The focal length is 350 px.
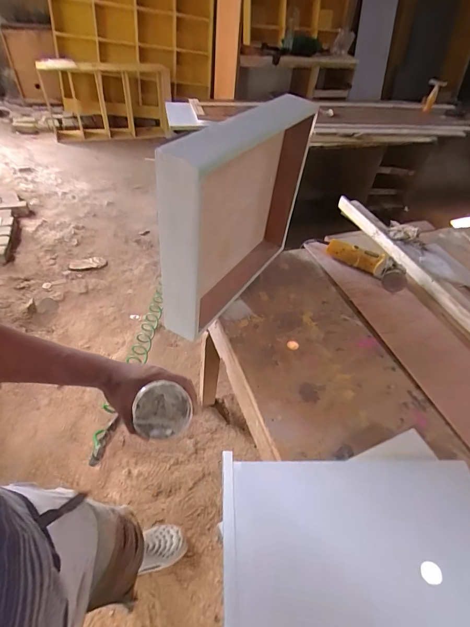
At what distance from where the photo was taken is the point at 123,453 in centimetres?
143.6

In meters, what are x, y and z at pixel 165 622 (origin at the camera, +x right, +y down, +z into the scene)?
(-0.217, 0.967, 1.084)

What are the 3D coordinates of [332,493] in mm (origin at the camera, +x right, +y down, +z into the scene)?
(189, 349, 670)

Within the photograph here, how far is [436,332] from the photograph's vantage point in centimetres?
100.8

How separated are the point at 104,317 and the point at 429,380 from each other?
1626 mm

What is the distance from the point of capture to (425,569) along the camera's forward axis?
1.855 ft

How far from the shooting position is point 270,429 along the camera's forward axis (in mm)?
757

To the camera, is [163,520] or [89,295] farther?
[89,295]

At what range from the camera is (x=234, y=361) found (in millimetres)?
893

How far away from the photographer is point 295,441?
0.75 m

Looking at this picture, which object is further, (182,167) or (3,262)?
(3,262)

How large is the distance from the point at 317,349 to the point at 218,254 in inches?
14.32

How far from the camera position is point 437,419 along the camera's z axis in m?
0.83

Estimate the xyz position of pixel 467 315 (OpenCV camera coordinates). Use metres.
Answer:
(0.703, 0.006, 1.045)

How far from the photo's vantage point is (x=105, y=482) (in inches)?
52.88

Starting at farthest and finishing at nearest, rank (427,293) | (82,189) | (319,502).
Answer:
(82,189), (427,293), (319,502)

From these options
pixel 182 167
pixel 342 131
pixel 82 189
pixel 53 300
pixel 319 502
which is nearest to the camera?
pixel 182 167

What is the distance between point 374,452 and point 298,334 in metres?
0.35

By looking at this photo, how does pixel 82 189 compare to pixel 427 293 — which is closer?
pixel 427 293

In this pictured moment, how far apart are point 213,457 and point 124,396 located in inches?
40.75

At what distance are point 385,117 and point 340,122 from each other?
325mm

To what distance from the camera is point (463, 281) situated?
114.8 centimetres

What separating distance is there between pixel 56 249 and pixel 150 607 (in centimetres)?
191.3
